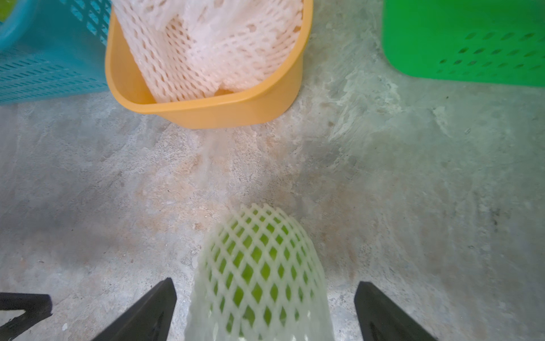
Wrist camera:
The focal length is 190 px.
How far past the fingertips, in the pointing direction, is the yellow tub located at column 256, row 105?
0.085 metres
How far do I shift left or right to line up with the yellow tub located at column 256, row 105?
left: 0.007 metres
Please tell me how far I should go up or down in the gripper's frame to center on the yellow tub located at column 256, row 105.
up: 0.071 metres
